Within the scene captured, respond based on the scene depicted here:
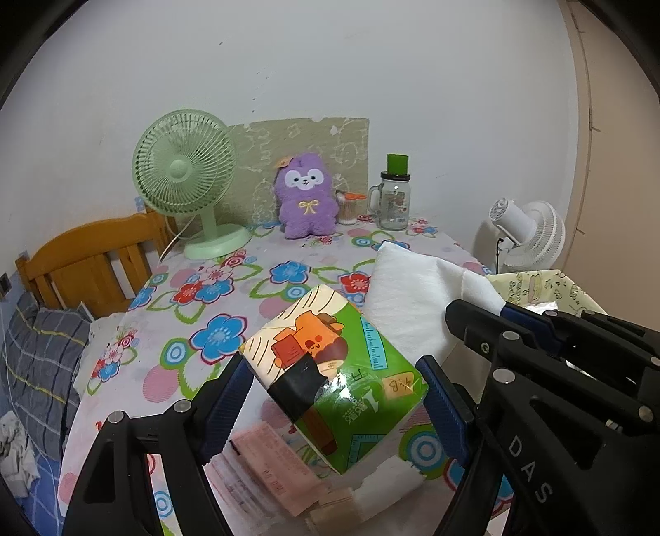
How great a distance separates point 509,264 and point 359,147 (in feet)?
2.02

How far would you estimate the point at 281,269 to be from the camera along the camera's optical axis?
1.528 ft

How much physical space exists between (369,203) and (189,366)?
616 millimetres

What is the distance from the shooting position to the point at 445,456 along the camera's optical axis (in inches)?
7.11

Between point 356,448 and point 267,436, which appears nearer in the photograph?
point 356,448

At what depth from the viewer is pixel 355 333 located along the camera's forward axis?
10.9 cm

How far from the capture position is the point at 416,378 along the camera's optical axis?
0.10m

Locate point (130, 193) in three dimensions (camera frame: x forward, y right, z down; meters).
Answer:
(0.534, -0.598, -0.280)

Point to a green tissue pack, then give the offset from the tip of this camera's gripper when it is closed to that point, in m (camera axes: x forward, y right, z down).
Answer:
(330,377), offset (-0.032, -0.001, 0.002)

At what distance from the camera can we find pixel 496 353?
0.248 feet

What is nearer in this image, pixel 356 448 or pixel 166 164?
pixel 356 448

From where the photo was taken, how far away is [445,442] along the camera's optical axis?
0.07 m

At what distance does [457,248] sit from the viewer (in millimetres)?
538

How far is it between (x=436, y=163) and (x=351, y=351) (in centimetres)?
77.2

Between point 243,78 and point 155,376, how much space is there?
683mm

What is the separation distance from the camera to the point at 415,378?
0.322 ft

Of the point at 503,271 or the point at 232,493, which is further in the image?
the point at 503,271

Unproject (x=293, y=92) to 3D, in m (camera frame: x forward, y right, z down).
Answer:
(0.507, -0.102, -0.503)
